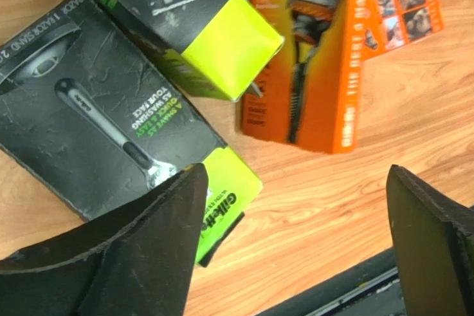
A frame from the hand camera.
**Which side should I shove the black pack at 74,112 from, right or left, so it slides out of the frame across the more distant side edge?**
Left

**To close up the packing gap between the gripper and the black pack at 74,112, which direction should the black pack at 74,112 be pushed, as seen from the camera, right or left?**
Right

